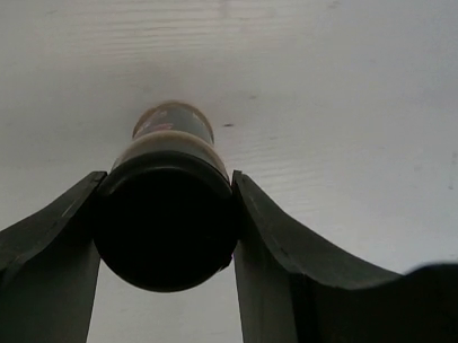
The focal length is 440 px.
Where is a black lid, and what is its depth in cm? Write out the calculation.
Location: (165, 222)
Opposite edges: (165, 151), (165, 290)
Size in pixels = 290 - 151 = 139 px
Real size: about 3.9 cm
Distance = focal length * real size / size in pixels = 440 * 3.9 / 139 = 12.3 cm
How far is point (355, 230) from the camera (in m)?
0.274
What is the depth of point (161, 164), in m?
0.119
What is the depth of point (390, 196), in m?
0.271
